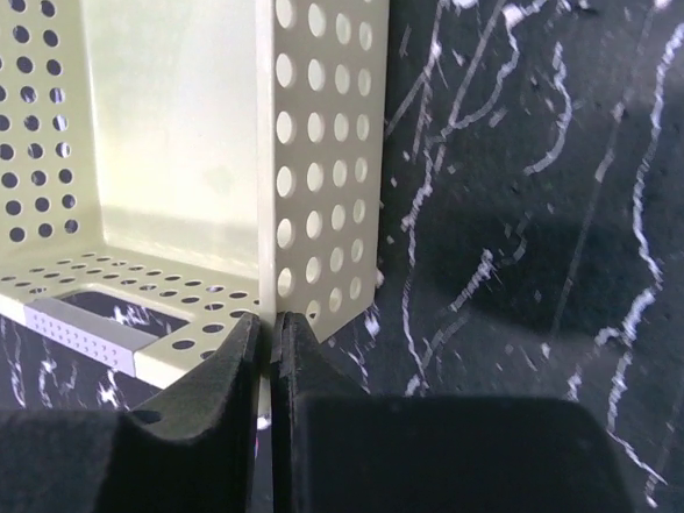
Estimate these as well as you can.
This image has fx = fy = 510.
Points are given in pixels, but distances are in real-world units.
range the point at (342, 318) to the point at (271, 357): 5.1 cm.
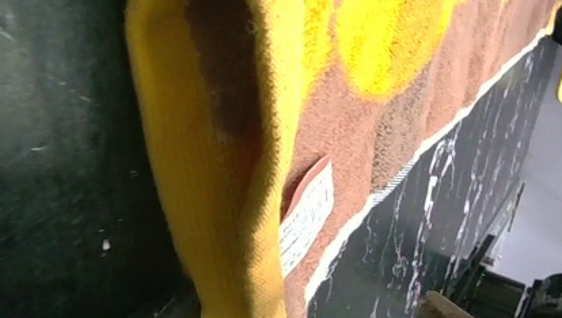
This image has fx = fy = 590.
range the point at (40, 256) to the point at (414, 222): 26.1 cm.
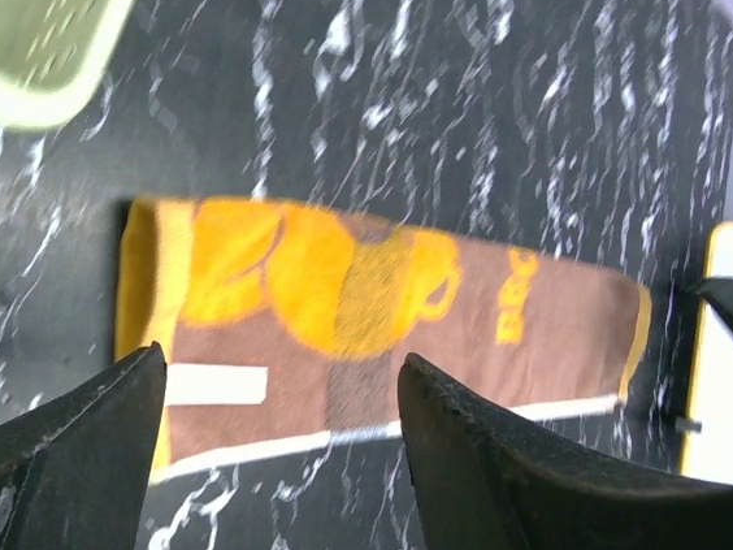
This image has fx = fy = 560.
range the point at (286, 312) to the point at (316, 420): 6.7 cm.
